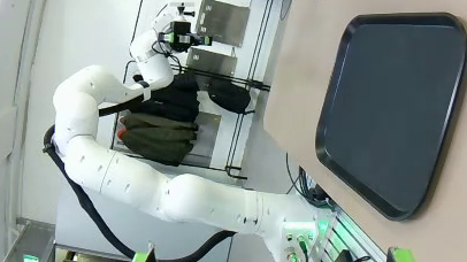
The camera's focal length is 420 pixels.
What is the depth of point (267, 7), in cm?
434.5
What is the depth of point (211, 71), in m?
4.37
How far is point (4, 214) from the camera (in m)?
3.92
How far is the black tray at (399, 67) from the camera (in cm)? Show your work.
Actual span ≈ 26.3 cm
Opposite edges: (364, 197), (414, 14)
Span in pixels = sqrt((414 - 364)^2 + (197 - 14)^2) = 190 px
Distance from the camera = focal length * actual span / span in pixels = 420 * 26.3 / 190 = 58.1 cm
